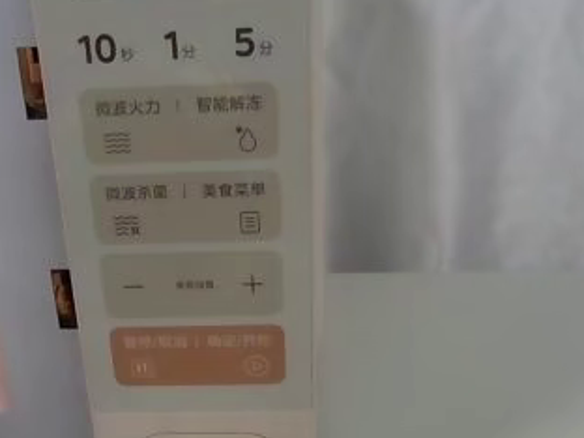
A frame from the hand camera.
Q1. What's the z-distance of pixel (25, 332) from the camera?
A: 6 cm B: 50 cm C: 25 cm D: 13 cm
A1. C

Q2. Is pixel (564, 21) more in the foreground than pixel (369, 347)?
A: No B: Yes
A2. A

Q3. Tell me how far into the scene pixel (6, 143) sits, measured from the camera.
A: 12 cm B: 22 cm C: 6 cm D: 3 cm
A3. B

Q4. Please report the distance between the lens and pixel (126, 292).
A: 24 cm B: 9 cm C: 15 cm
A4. A

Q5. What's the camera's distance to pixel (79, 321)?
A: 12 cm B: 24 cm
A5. B

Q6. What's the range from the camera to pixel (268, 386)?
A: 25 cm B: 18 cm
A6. A

